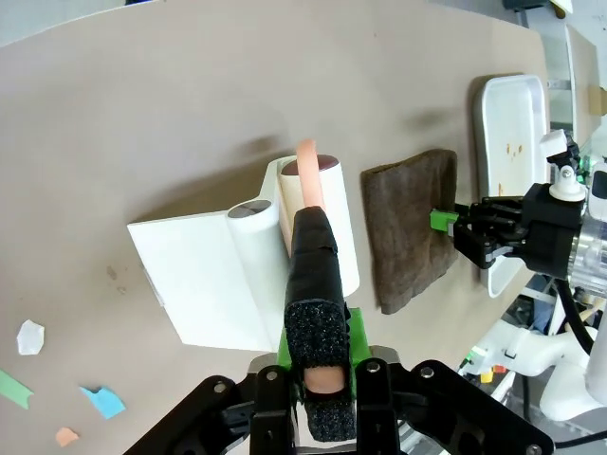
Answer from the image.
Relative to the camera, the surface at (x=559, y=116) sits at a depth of 2.15 metres.
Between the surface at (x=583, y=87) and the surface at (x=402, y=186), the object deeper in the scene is the surface at (x=583, y=87).
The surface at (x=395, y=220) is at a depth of 0.35 metres.
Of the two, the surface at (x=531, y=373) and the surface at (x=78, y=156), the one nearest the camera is the surface at (x=78, y=156).
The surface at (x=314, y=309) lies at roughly 0.10 metres from the camera.
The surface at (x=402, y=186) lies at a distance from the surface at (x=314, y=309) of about 0.28 metres.
